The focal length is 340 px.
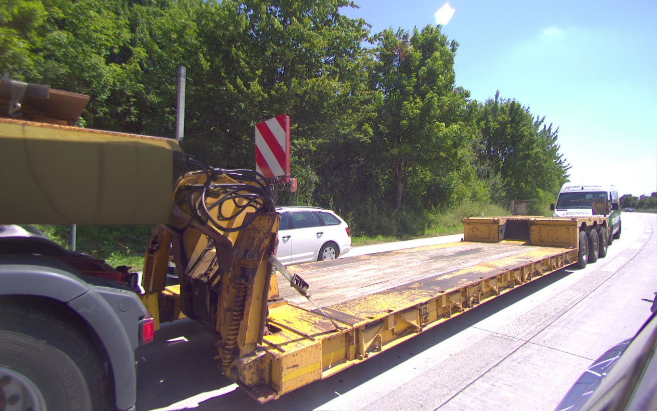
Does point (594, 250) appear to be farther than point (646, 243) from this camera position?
No

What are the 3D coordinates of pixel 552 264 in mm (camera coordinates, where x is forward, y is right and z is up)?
(6516, 4379, -1166)

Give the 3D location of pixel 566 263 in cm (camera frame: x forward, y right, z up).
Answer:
(700, 499, -123)

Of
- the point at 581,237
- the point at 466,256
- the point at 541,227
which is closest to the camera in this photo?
the point at 466,256

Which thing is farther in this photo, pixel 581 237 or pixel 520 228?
pixel 520 228

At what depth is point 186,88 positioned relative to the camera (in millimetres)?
2407

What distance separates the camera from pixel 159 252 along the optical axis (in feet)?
12.7

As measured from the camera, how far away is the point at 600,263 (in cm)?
861

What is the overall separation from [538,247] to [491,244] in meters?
0.96

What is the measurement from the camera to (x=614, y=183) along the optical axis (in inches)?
574

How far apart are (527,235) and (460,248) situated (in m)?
2.88

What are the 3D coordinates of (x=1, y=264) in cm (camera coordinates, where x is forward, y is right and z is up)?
(260, -247, -46)

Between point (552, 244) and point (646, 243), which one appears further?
point (646, 243)

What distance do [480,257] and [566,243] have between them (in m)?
3.54

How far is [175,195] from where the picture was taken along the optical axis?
195cm

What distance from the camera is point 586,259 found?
26.6 feet

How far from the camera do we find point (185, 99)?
2418 millimetres

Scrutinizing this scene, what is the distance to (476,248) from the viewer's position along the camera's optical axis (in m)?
7.50

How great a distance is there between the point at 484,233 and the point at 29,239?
379 inches

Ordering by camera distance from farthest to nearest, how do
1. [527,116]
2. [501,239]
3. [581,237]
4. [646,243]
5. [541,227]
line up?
[527,116] > [646,243] > [501,239] > [541,227] > [581,237]

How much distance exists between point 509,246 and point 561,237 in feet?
4.70

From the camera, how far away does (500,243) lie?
28.3 feet

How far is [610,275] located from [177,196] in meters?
8.73
